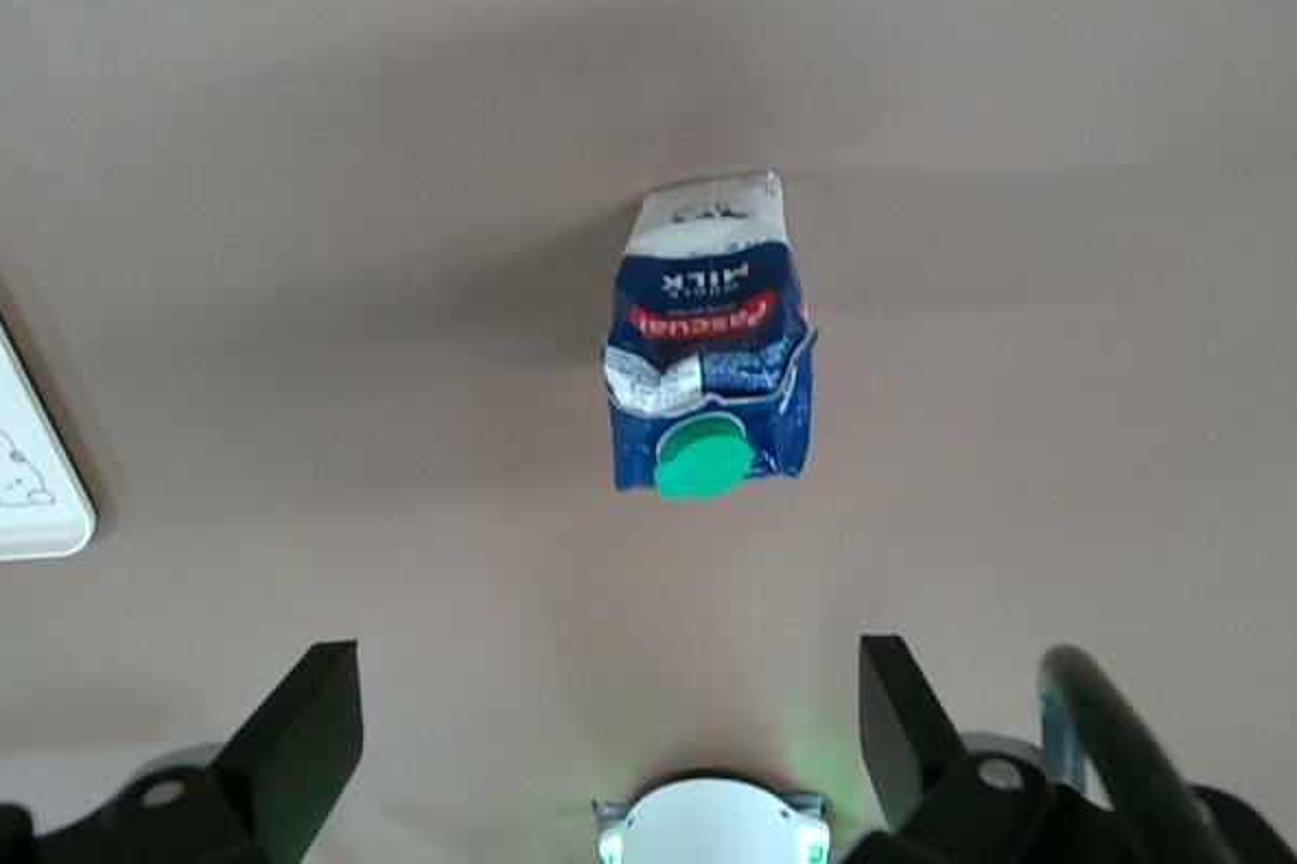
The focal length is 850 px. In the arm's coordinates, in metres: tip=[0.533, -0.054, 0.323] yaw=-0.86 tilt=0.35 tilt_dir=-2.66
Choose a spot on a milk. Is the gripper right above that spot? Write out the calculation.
Milk: pixel (709, 364)
Going straight down, the gripper lands at: (665, 318)
Error right in the picture ≈ 0.017 m
Error up in the picture ≈ -0.003 m
Picture right, in the arm's axes = (cos(yaw), sin(yaw)) = (cos(-0.86), sin(-0.86)) = (0.652, -0.758)
Picture up, in the arm's axes = (-sin(yaw), cos(yaw)) = (0.758, 0.652)
Move = error right × picture right + error up × picture up = 0.017 × (0.652, -0.758) + (-0.003) × (0.758, 0.652) = (0.009, -0.015) m
New position = tip + move = (0.533, -0.054) + (0.009, -0.015) = (0.542, -0.069) m
Distance to move = √(0.009² + (-0.015)²) = 0.017 m
Lined up (within 0.02 m)? 0.017 < 0.02, so yes
